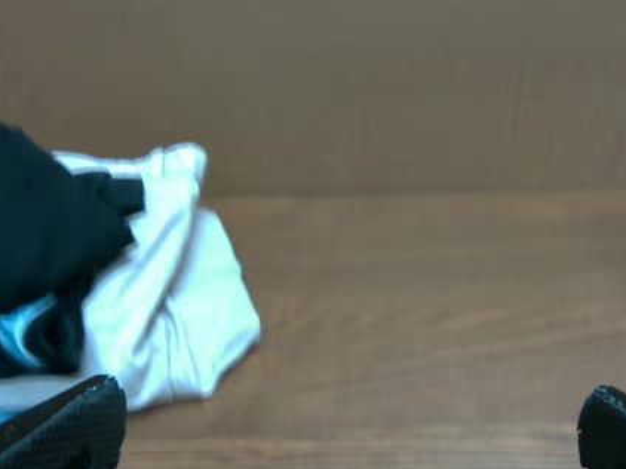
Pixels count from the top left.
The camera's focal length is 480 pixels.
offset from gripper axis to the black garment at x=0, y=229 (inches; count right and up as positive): [-9.2, -2.5]
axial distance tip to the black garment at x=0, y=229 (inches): 8.3
